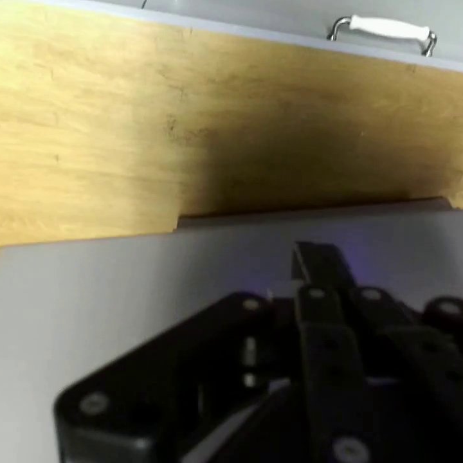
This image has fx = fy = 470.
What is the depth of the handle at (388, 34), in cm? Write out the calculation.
Real span ≈ 13.9 cm
Opposite edges: (332, 25), (436, 42)
Span in the image = sqrt((436 - 332)^2 + (42 - 25)^2) = 105 px
Depth = focal length * real span / span in the image = 470 * 13.9 / 105 = 62.2 cm
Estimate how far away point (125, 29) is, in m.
0.497
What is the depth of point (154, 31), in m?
0.498
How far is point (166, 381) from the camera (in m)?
0.093
